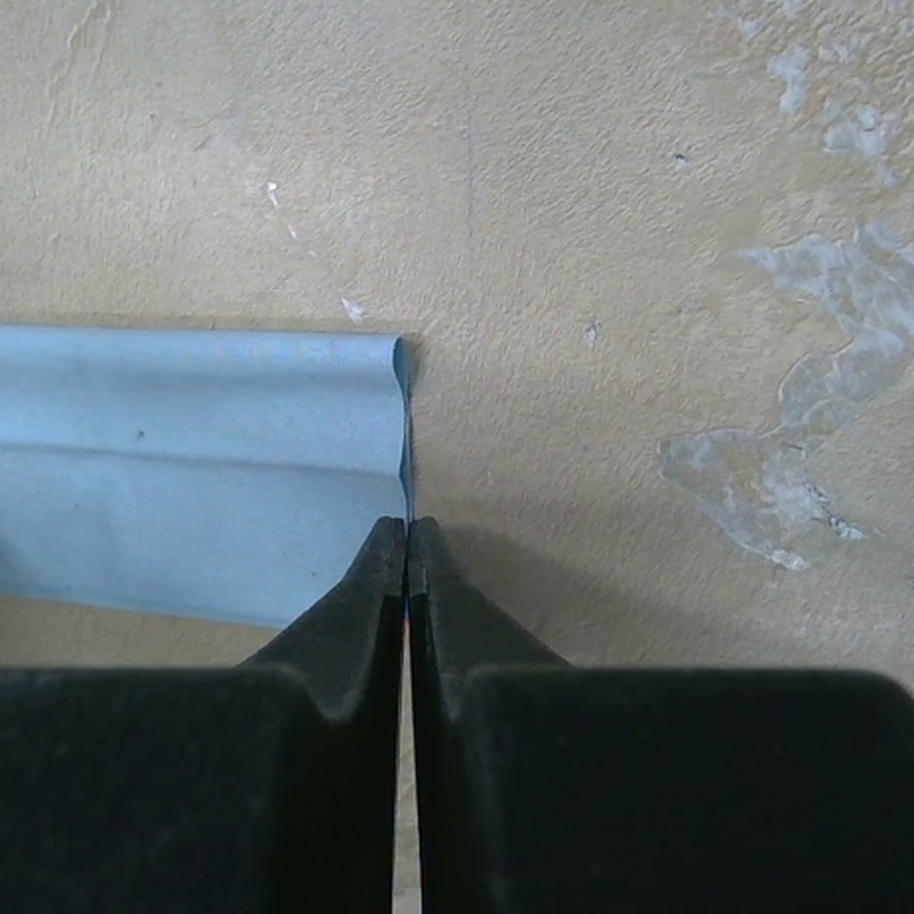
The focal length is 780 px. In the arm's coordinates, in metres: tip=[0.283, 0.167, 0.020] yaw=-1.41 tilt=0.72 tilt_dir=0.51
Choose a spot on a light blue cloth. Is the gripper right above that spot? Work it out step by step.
Light blue cloth: pixel (209, 475)
Where the gripper would land: (421, 518)
Error right in the image ≈ -0.048 m
Error up in the image ≈ 0.007 m
Image right, in the arm's axes = (cos(yaw), sin(yaw)) = (cos(-1.41), sin(-1.41)) = (0.160, -0.987)
Image up, in the arm's axes = (-sin(yaw), cos(yaw)) = (0.987, 0.160)
Move = error right · image right + error up · image up = -0.048 · (0.160, -0.987) + 0.007 · (0.987, 0.160) = (-0.001, 0.048) m
New position = tip + move = (0.283, 0.167) + (-0.001, 0.048) = (0.282, 0.215) m
Distance to move = √((-0.001)² + 0.048²) = 0.048 m
Lined up (within 0.02 m)? 0.048 ≥ 0.02, so no
